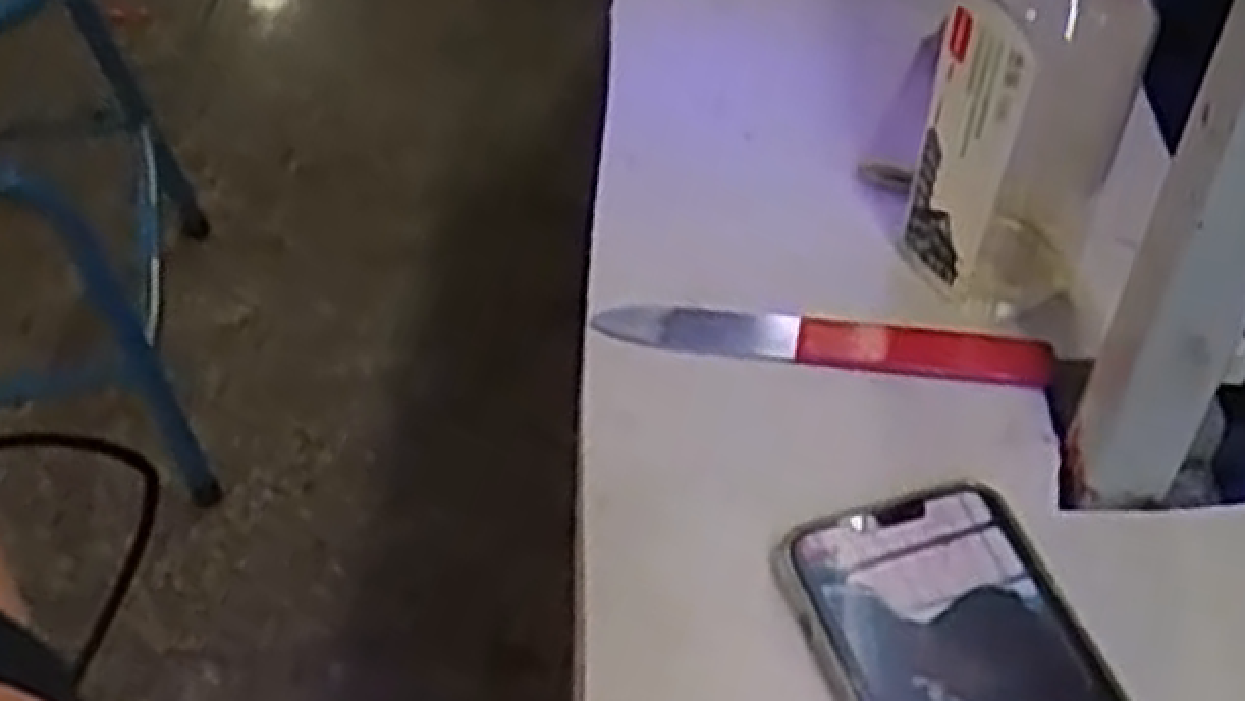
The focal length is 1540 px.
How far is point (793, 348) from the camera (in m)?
0.570
